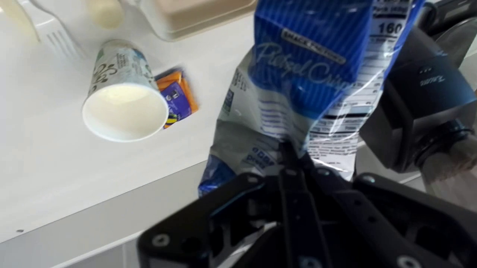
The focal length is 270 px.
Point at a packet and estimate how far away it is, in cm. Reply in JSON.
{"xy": [313, 68], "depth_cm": 12.0}
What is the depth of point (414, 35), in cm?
38.0
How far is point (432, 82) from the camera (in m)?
0.332
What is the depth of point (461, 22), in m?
0.502
